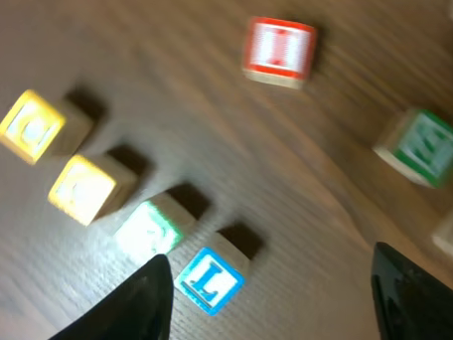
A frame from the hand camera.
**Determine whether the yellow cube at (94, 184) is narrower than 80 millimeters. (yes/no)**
Yes.

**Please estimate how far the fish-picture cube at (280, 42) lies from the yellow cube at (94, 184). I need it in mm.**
130 millimeters.

